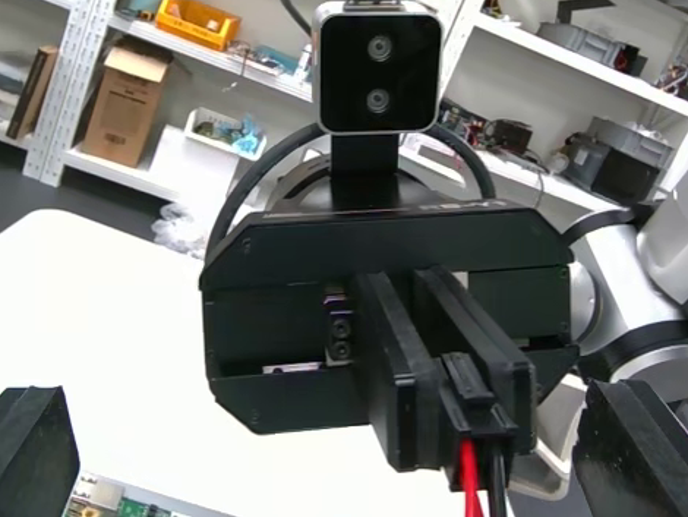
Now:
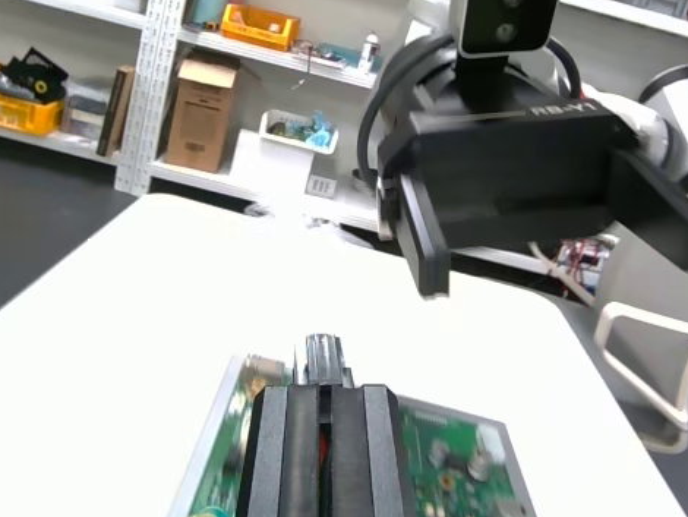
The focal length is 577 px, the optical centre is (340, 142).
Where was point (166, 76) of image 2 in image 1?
[91, 62]
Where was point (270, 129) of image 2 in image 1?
[196, 128]
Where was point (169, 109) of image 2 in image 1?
[91, 96]
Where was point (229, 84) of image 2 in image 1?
[157, 78]
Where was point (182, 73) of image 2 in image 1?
[109, 61]
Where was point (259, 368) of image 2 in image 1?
[93, 497]
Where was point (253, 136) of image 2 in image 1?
[178, 134]
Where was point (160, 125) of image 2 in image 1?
[80, 112]
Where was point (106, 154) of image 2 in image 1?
[17, 137]
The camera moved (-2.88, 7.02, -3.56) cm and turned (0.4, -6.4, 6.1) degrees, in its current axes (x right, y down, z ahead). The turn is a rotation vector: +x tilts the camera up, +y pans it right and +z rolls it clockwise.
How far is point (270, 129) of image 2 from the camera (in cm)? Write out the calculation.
In image 1: (196, 128)
Lens distortion: small
Corrected for the turn = (196, 128) rotated by (-0.4, 6.4, -6.1) degrees = (262, 144)
Parallax in y = 144 − 129 = 15 px
Pixels from centre = 144 − 142 = 2 px
Depth = (focal length × move down − pixels from centre × move ahead) / parallax = (577 × 7.02 − 2 × (-3.56)) / 15 = (4050.54 − (-7.12)) / 15 = 4057.66 / 15 = 270.5 cm
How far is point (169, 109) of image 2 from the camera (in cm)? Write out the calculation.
In image 1: (91, 96)
Lens distortion: small
Corrected for the turn = (91, 96) rotated by (-0.4, 6.4, -6.1) degrees = (161, 124)
Parallax in y = 124 − 109 = 15 px
Pixels from centre = 124 − 142 = -18 px
Depth = (focal length × move down − pixels from centre × move ahead) / parallax = (577 × 7.02 − (-18) × (-3.56)) / 15 = (4050.54 − 64.08) / 15 = 3986.46 / 15 = 265.8 cm
